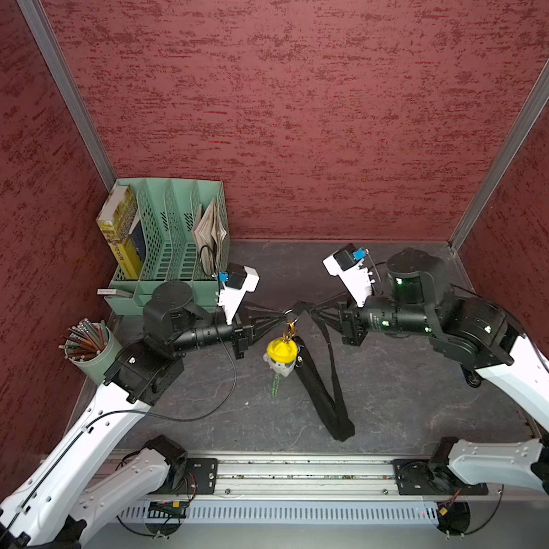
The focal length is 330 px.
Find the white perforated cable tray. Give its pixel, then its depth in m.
(421, 511), 0.725 m
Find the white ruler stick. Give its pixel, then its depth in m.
(103, 291), 0.867 m
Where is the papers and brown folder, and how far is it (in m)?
(209, 233), 0.941 m
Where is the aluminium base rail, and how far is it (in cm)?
(158, 477), 61.7 cm
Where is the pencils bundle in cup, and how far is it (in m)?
(84, 340), 0.827 m
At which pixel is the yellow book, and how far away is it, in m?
(116, 217), 0.934 m
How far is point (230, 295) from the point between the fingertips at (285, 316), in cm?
11.9
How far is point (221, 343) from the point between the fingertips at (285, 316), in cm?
12.1
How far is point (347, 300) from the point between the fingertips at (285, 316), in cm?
12.6
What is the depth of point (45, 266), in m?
0.781
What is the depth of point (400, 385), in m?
0.899
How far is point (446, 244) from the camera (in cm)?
125.6
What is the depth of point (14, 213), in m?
0.692
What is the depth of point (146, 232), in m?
1.066
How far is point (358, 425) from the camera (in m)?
0.831
